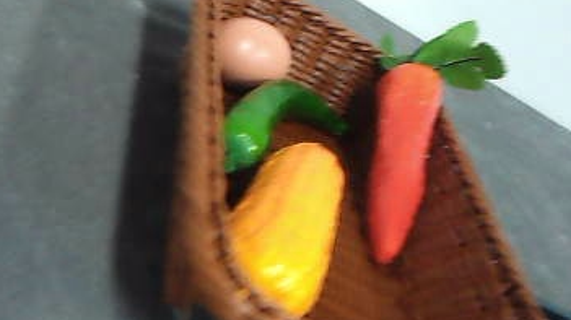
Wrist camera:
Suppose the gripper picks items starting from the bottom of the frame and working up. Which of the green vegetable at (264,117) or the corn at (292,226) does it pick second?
the green vegetable
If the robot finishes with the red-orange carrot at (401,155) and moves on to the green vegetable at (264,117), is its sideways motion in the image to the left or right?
left
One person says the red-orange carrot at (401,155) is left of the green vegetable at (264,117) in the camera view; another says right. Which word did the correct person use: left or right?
right
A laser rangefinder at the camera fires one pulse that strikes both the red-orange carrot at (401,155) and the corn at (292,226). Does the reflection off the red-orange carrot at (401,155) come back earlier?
no
